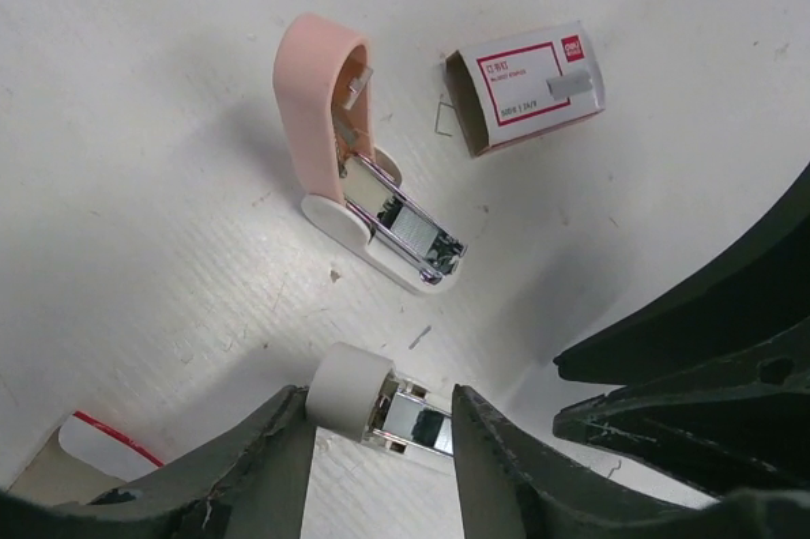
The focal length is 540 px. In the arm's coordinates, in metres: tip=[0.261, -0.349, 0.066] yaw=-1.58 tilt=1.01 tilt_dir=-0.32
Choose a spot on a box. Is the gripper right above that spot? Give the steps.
Box: pixel (520, 87)
Spot straight below the gripper: (380, 396)
Gap right in the image ≈ 0.073 m
Gap up in the image ≈ 0.118 m
Image right, in the arm's axes = (cos(yaw), sin(yaw)) = (cos(-1.58), sin(-1.58)) = (-0.009, -1.000)
Image up, in the arm's axes = (-sin(yaw), cos(yaw)) = (1.000, -0.009)
Move = gap right × image right + gap up × image up = 0.073 × (-0.009, -1.000) + 0.118 × (1.000, -0.009) = (0.117, -0.074) m
Target = tip + move = (0.261, -0.349) + (0.117, -0.074) = (0.378, -0.423) m
Distance to move = √(0.117² + (-0.074)²) = 0.138 m
Lined up (within 0.02 m)? 0.138 ≥ 0.02, so no
